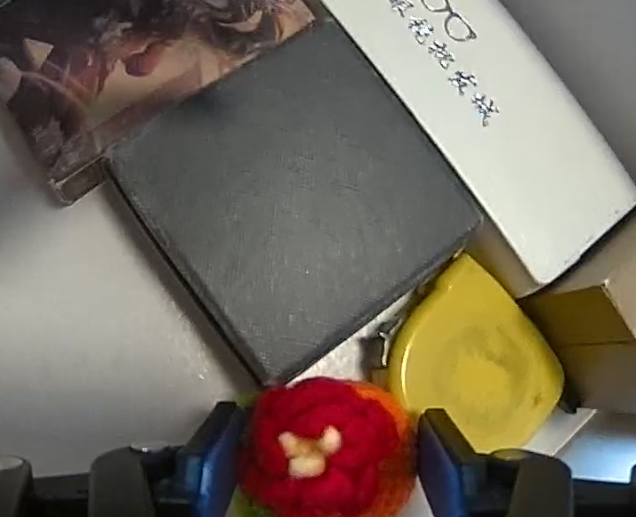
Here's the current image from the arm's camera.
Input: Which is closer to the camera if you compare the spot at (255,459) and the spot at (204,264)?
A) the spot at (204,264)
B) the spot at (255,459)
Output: B
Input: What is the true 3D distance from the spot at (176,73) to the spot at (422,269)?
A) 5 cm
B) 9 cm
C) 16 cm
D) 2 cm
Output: B
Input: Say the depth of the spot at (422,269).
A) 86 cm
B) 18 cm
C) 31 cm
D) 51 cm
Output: B
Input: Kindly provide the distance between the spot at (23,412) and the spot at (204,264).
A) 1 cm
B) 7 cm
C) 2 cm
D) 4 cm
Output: B
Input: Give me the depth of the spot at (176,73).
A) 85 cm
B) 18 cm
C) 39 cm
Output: B
